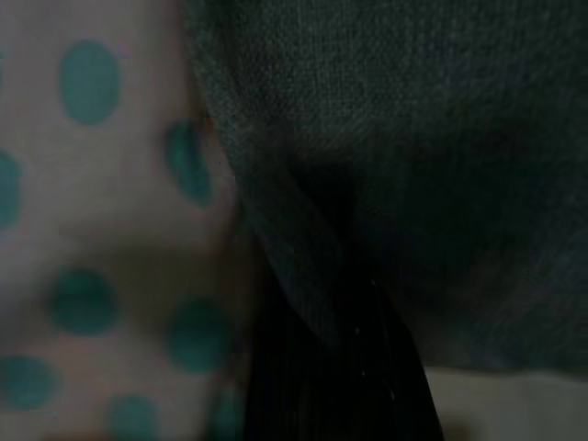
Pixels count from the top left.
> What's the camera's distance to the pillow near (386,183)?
Maybe 7.1 cm.
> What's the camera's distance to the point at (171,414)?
Maybe 9.0 cm.
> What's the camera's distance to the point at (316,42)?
Maybe 6.2 cm.
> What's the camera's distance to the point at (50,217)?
Maybe 7.9 cm.
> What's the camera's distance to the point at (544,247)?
Maybe 6.0 cm.
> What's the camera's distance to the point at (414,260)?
Maybe 7.8 cm.
